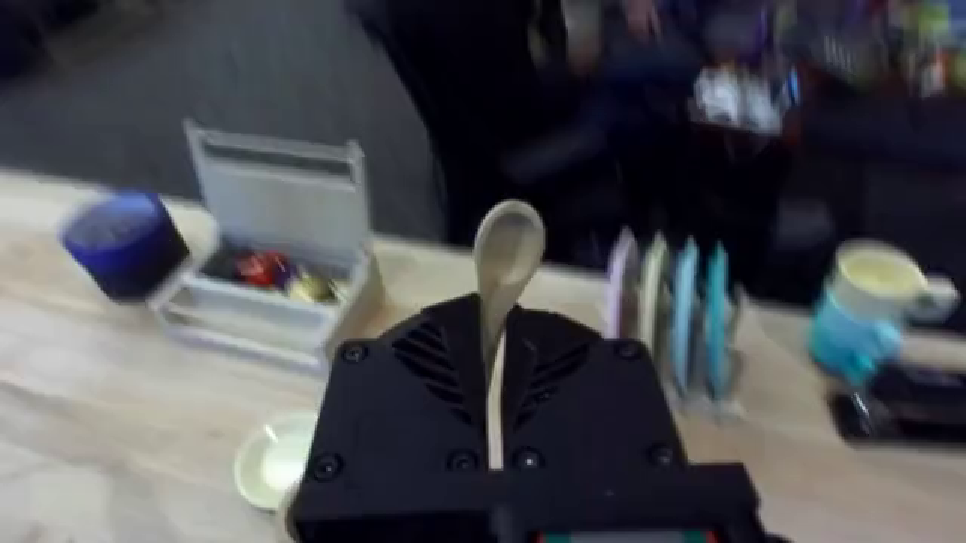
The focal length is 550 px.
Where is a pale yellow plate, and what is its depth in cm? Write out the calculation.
Location: (275, 456)
Endpoints: (252, 506), (290, 412)
Size in pixels = √((290 − 252)² + (506 − 412)²) = 101 px
Physical size ≈ 7.7 cm
Depth = focal length × physical size / size in pixels = 550 × 7.7 / 101 = 41.9 cm
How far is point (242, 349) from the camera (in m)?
0.520
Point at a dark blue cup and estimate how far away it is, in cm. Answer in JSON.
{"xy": [126, 240], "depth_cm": 54.4}
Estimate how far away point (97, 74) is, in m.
3.286
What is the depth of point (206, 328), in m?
0.542
